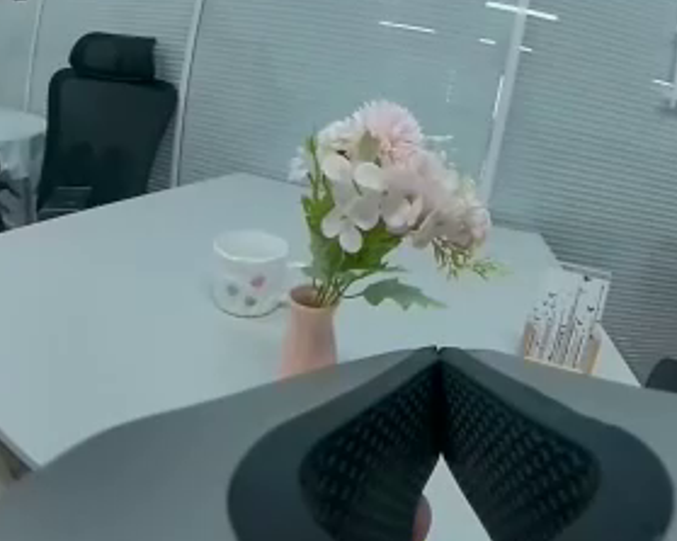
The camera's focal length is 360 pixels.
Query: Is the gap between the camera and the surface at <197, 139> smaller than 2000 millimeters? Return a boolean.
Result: True
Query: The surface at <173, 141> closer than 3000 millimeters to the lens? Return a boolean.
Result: True
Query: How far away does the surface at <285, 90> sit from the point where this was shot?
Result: About 1135 millimeters
